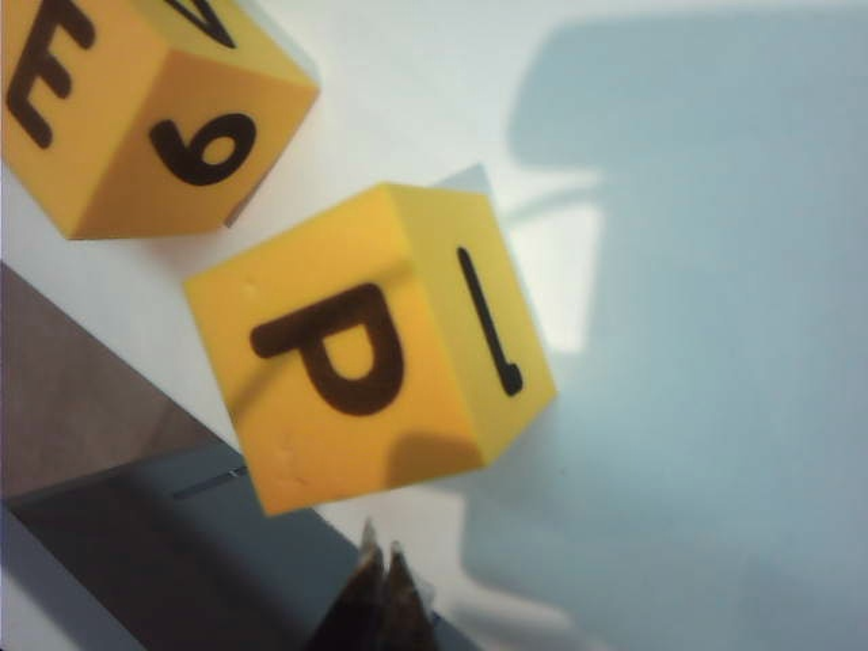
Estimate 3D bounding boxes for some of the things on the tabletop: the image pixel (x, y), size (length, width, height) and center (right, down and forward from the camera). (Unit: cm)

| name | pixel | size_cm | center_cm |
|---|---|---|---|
| yellow letter cube | [387, 338] | [5.0, 4.9, 5.0] | [-0.9, 0.3, 13.4] |

